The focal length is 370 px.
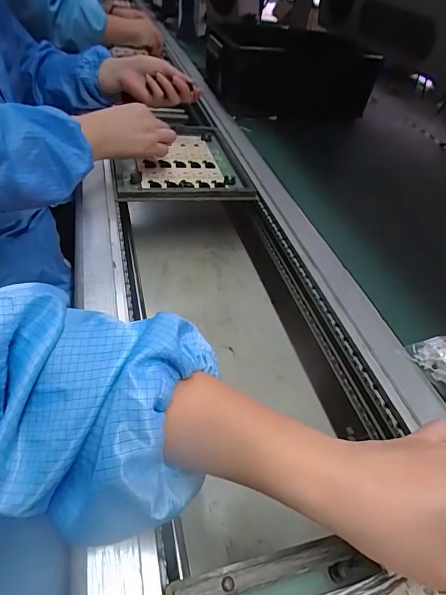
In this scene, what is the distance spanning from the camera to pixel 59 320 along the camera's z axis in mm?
233

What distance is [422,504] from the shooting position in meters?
0.187

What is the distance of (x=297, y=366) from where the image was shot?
46.1 cm

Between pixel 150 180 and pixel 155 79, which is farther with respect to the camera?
pixel 155 79

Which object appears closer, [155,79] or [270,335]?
[270,335]

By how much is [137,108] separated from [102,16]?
476 millimetres

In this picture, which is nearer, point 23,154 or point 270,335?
point 23,154

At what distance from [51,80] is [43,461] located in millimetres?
723

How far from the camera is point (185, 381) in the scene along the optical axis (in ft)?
0.760

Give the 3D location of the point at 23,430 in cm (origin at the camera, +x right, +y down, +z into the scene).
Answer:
(-11.9, 7.9, 22.0)

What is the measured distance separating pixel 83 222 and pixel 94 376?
0.276 meters

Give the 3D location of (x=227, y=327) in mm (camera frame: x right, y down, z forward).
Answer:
(6, 40, 503)

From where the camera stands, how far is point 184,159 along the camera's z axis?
0.609 metres

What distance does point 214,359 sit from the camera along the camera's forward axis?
27.5 cm

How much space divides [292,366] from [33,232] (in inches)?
19.06

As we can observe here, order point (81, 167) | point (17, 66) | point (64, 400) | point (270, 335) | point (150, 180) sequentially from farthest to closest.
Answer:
point (17, 66)
point (150, 180)
point (270, 335)
point (81, 167)
point (64, 400)

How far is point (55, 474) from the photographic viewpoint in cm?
20.7

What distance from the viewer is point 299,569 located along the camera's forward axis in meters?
0.223

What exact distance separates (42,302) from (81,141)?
0.884 feet

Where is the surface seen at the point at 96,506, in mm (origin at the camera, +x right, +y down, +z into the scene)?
(-72, 119, 210)

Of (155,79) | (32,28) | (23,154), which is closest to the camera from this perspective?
(23,154)

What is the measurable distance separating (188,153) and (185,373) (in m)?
0.497

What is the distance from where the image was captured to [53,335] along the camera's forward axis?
0.746 ft
